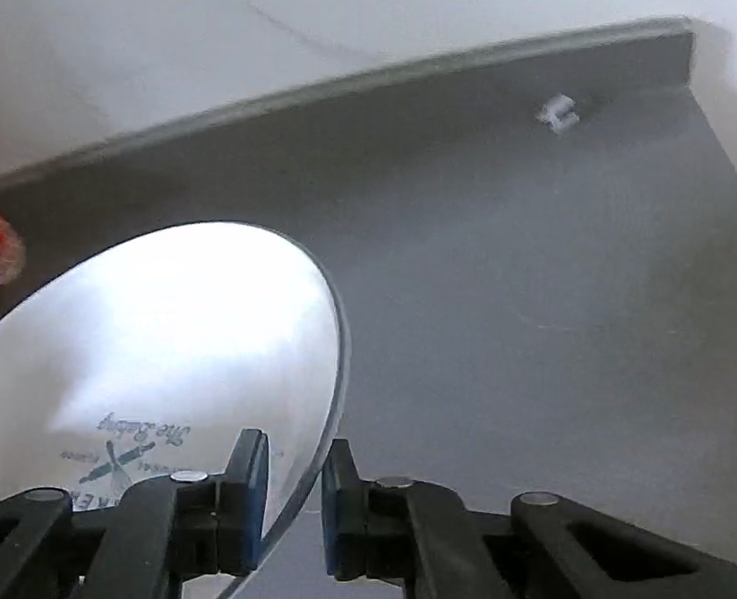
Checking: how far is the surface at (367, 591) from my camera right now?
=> 27.9cm
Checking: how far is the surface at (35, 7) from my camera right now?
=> 35.3cm
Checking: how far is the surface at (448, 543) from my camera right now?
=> 7.9cm
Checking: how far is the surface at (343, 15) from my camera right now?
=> 38.1cm
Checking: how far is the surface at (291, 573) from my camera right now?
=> 29.2cm
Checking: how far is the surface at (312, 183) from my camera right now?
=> 44.0cm
